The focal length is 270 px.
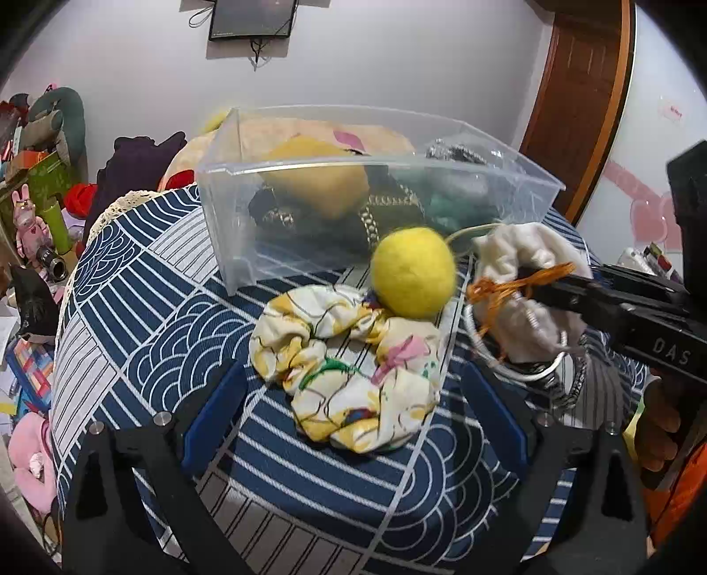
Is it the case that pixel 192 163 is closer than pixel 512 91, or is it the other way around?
pixel 192 163

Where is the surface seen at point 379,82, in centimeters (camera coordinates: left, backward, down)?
(-14.6, -122.4, -116.3)

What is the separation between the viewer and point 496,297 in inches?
4.57

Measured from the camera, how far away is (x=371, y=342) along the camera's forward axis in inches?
5.00

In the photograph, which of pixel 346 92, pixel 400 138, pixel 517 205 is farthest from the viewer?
pixel 346 92

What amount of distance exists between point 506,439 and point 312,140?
7.38 inches

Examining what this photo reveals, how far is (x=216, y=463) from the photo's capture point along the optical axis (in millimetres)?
86

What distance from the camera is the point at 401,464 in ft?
0.315

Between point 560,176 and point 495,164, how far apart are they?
199.2 centimetres

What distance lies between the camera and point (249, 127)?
0.207m

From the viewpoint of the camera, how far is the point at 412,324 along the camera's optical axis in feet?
0.423

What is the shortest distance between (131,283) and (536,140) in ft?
8.113

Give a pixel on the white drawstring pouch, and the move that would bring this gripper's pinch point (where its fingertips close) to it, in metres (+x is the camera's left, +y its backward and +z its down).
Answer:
(525, 283), offset (-0.084, 0.017, -0.036)

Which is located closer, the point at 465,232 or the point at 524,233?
the point at 524,233

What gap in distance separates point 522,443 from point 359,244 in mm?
127

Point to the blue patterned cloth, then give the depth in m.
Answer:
(146,319), 0.125 m

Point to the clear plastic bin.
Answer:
[353,194]

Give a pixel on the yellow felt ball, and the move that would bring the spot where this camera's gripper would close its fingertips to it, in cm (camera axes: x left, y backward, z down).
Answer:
[413,272], offset (-2.6, 1.3, -4.1)

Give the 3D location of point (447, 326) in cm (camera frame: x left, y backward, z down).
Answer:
(-5.3, -14.7, 2.2)

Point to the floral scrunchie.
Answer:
(348, 367)

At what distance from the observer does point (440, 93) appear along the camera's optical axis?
136.0cm

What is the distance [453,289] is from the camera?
12.9 centimetres
